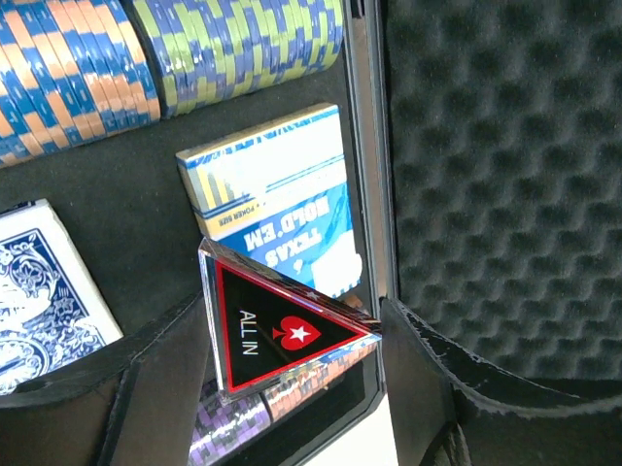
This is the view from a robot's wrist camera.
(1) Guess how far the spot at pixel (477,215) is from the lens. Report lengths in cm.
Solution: around 22.2 centimetres
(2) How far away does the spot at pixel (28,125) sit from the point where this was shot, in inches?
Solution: around 4.2 inches
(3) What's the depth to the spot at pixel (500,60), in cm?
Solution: around 18.1 centimetres
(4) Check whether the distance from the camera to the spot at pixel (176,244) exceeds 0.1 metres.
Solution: yes
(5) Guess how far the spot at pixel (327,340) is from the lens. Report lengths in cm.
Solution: around 14.7 centimetres
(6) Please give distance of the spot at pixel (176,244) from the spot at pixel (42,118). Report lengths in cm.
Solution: around 6.0 centimetres
